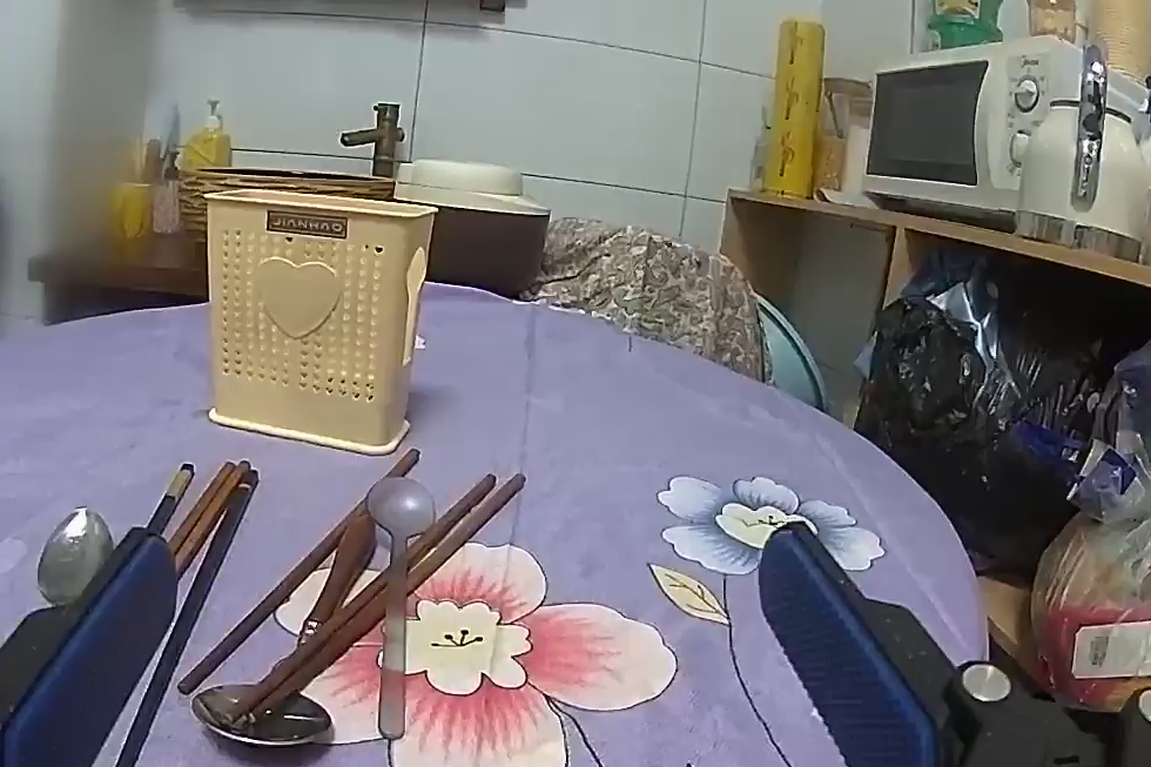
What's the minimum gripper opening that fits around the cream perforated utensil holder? 0.137 metres
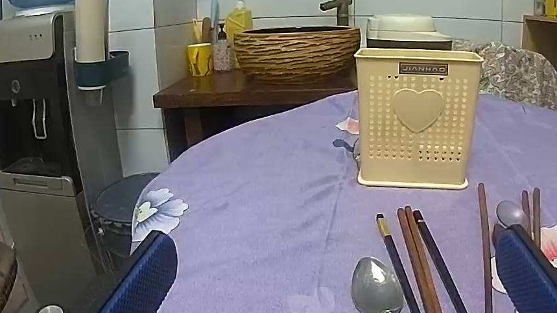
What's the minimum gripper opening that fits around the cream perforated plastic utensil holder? 0.130 metres
